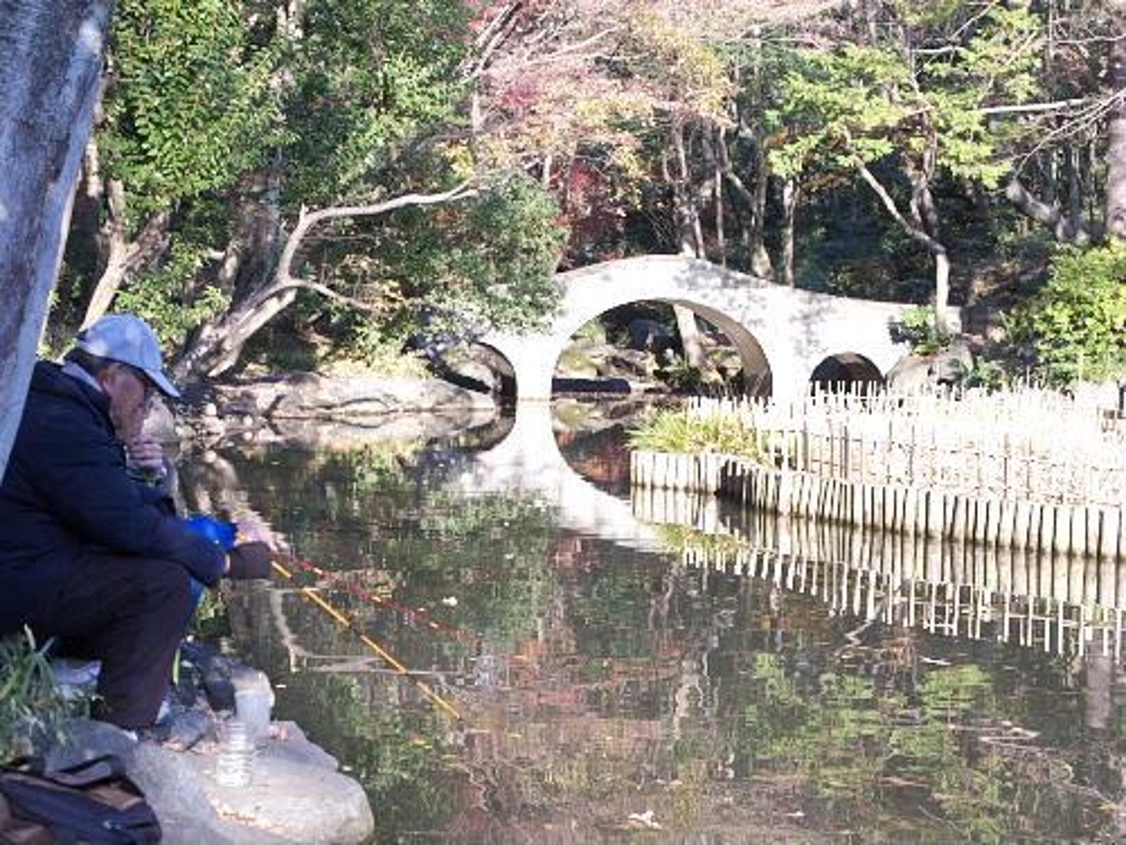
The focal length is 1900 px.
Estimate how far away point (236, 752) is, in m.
5.727
